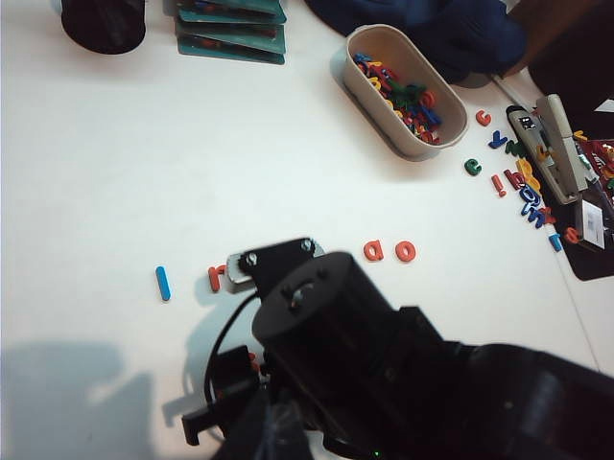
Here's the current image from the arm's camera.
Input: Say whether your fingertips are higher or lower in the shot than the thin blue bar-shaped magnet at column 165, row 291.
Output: Lower.
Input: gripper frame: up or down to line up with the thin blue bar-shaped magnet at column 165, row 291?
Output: Down.
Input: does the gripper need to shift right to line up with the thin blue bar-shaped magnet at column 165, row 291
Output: No.
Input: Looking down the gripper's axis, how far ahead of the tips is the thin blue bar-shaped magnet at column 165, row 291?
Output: Roughly 25.2 cm.
